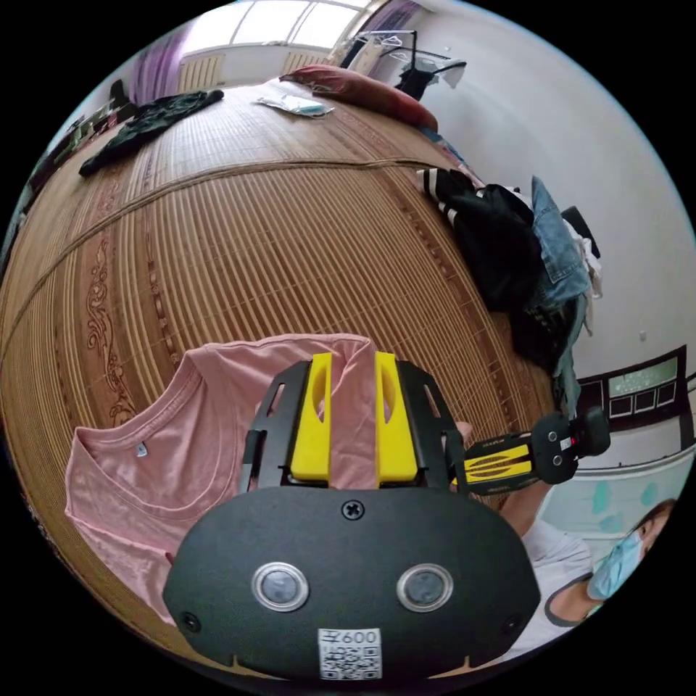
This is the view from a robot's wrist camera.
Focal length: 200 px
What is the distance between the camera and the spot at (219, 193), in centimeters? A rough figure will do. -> I'd estimate 31 centimeters.
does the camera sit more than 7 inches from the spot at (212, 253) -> yes
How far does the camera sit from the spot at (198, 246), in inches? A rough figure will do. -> I'd say 11 inches.
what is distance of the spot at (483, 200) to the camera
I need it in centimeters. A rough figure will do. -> Around 49 centimeters.
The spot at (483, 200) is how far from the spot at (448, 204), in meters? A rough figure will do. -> Around 0.14 meters.
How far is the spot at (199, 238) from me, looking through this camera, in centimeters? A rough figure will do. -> The camera is 29 centimeters from the spot at (199, 238).
